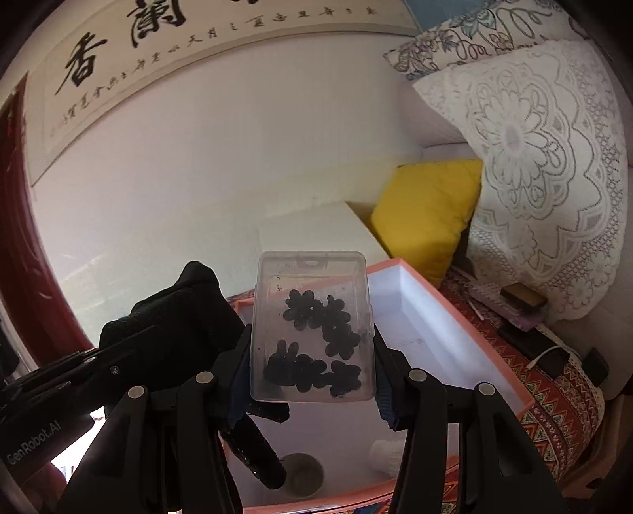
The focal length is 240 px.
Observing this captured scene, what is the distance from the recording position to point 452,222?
0.525 meters

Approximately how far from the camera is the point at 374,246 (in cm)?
64.9

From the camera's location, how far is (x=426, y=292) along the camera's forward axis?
0.358 meters

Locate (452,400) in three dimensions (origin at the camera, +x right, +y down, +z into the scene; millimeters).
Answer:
(49, 45, 65)

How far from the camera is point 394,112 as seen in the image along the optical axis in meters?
0.737

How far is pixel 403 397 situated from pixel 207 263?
33.23 inches

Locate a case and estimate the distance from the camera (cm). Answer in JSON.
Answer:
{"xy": [312, 328], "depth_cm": 10.8}

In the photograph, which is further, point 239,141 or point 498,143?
point 239,141

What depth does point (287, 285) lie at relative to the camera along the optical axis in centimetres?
11.8

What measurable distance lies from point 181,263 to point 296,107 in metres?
0.673

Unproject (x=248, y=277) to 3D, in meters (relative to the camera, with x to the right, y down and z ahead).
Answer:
(-0.226, 0.031, 0.856)

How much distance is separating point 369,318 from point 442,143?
30.80 inches

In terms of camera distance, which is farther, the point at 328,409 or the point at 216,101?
the point at 216,101

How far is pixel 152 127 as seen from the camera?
1.973ft

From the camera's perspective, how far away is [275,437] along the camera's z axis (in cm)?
29.8

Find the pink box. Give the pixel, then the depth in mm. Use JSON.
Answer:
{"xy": [455, 316], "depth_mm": 293}

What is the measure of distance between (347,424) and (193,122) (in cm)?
90.4

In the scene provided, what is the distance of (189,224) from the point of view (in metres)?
0.751

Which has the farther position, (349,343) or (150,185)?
(150,185)
